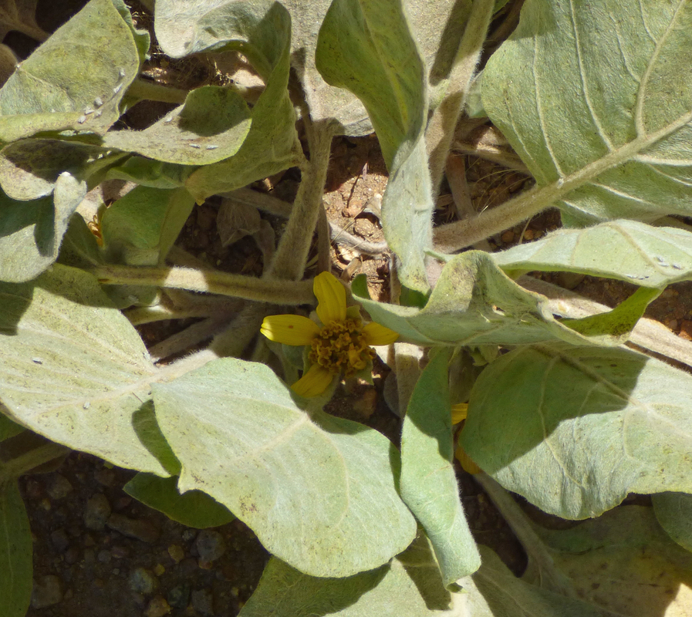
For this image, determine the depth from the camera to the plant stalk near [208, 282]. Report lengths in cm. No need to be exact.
About 29 cm
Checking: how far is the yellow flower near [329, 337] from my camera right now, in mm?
About 297 mm
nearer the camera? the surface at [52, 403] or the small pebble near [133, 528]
The surface at [52, 403]
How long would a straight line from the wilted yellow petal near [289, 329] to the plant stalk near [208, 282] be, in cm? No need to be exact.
About 3 cm
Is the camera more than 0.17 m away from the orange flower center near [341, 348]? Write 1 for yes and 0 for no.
1
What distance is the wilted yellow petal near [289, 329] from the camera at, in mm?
About 295 mm
